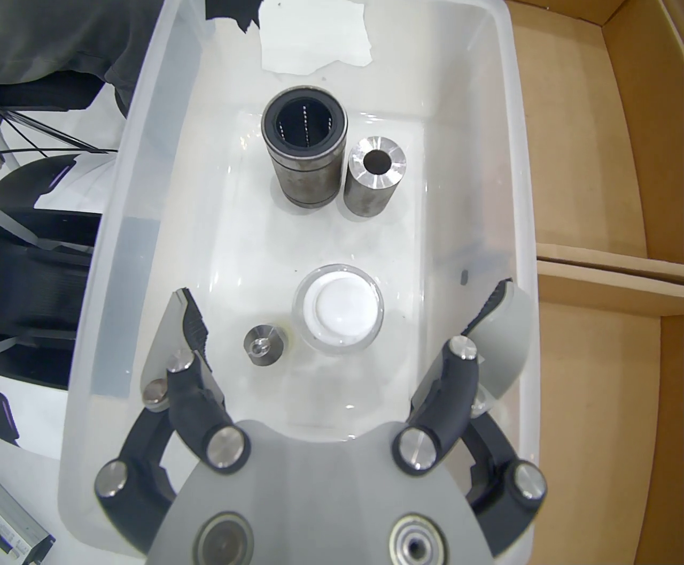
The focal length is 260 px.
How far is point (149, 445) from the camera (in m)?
0.071
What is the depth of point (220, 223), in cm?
21.2
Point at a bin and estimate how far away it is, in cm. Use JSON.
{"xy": [515, 175], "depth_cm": 11.8}
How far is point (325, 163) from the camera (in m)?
0.155
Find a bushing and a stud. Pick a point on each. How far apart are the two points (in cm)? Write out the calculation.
Bushing: at (374, 182), depth ≈ 16.5 cm
Stud: at (261, 344), depth ≈ 15.3 cm
Difference in the image plane ≈ 12.3 cm
Depth difference = 16.5 − 15.3 = 1.2 cm
Total distance = √(difference in the image plane² + depth difference²) = √(12.3² + 1.2²) = 12.4 cm
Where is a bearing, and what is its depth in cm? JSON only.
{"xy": [305, 152], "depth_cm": 14.7}
